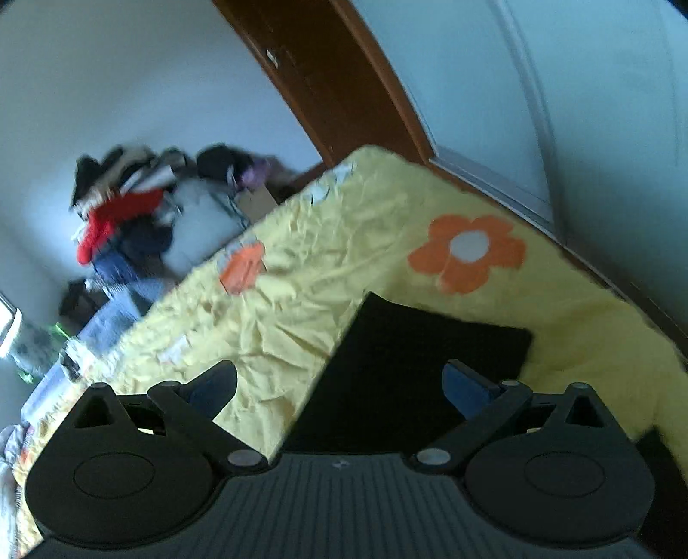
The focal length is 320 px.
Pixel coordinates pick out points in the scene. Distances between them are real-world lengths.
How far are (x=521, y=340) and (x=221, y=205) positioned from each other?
5.910 feet

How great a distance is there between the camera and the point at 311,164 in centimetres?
218.1

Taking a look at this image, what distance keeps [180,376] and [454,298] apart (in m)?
0.33

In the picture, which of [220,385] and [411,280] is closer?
[220,385]

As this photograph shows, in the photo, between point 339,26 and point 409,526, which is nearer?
point 409,526

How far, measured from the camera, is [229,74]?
1678 millimetres

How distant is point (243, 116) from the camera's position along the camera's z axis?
187.1 centimetres

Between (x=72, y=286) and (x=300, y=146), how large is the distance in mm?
2326

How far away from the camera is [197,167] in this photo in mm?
1871

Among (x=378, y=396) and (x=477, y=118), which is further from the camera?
(x=477, y=118)

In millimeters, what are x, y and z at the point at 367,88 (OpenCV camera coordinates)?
(178, -1374, 1874)

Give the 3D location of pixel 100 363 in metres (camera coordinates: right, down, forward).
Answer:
(-0.589, 0.179, 0.608)

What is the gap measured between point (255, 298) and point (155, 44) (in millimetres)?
2239

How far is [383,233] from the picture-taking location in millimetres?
309

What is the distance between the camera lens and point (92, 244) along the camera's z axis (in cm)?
145.6

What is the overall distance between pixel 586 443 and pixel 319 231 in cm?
35.7

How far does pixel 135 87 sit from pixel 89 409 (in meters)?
2.42

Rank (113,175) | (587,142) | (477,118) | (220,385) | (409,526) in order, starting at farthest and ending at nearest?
(113,175), (477,118), (587,142), (220,385), (409,526)

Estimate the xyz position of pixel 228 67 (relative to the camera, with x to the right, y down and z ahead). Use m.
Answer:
(-0.742, -1.469, 1.648)

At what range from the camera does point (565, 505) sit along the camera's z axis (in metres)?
0.04

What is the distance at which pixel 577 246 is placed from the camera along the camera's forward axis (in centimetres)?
55.0

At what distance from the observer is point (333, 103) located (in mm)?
1902

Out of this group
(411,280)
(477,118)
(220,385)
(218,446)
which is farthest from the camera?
(477,118)
